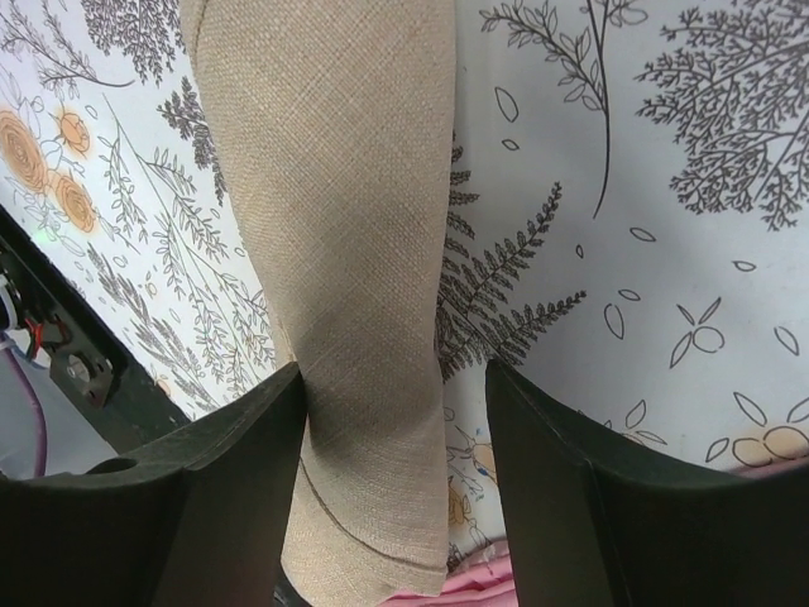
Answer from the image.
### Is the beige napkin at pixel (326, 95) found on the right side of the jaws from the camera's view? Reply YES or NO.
NO

